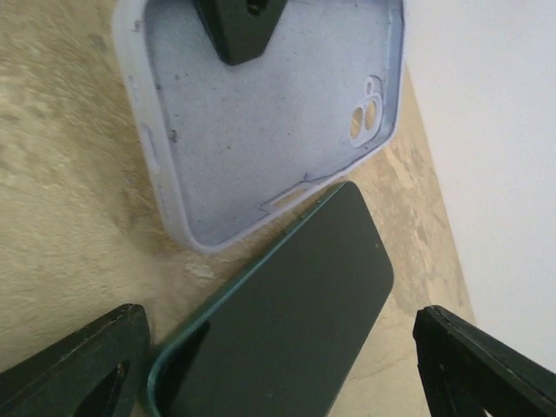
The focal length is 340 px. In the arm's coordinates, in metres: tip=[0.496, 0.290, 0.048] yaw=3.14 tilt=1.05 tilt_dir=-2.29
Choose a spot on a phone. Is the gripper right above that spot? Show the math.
Phone: pixel (269, 349)
Spot straight below the gripper: (223, 320)
Error right in the picture: about 0.022 m
Error up in the picture: about -0.012 m
Picture right, in the arm's axes = (cos(yaw), sin(yaw)) = (cos(3.14), sin(3.14)) = (-1.000, 0.002)
Picture up, in the arm's axes = (-sin(yaw), cos(yaw)) = (-0.002, -1.000)
Move = error right * picture right + error up * picture up = 0.022 * (-1.000, 0.002) + (-0.012) * (-0.002, -1.000) = (-0.022, 0.012) m
Target = tip + move = (0.496, 0.290) + (-0.022, 0.012) = (0.474, 0.302) m
Length of the move = sqrt((-0.022)^2 + 0.012^2) = 0.025 m
Lined up (within 0.02 m)? 0.025 >= 0.02, so no
